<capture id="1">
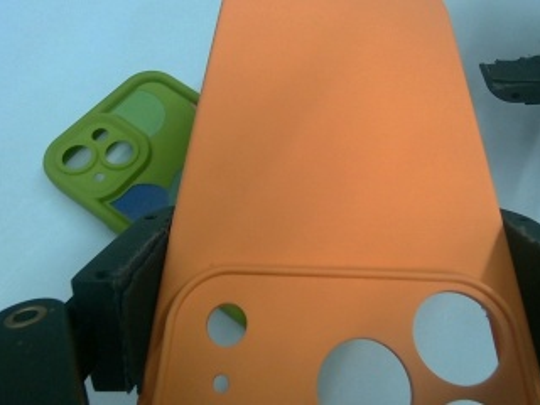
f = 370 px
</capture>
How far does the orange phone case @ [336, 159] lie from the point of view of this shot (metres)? I'd say 0.081 meters.
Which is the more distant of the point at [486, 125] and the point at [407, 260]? The point at [486, 125] sits farther back.
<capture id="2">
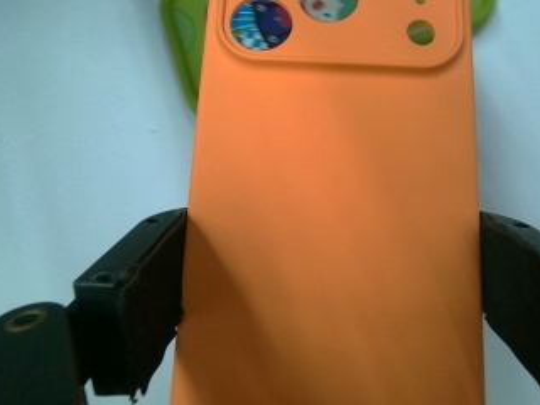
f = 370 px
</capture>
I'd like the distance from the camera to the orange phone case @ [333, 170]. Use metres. About 0.083 meters.
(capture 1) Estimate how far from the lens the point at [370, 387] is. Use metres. Depth: 0.146 meters.
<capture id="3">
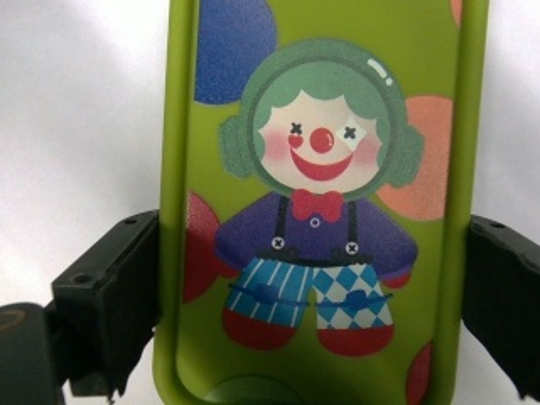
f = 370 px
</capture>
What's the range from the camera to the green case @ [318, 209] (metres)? Roughly 0.076 meters.
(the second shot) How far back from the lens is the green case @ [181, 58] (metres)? I'd estimate 0.175 meters.
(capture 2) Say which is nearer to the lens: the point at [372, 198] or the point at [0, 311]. The point at [372, 198] is closer.
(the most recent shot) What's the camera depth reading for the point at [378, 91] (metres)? I'd estimate 0.075 meters.
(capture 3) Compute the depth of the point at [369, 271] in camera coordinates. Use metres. About 0.077 meters.
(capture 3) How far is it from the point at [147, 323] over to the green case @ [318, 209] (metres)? It comes to 0.042 meters.
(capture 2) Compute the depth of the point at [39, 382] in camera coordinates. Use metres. Roughly 0.046 meters from the viewpoint.
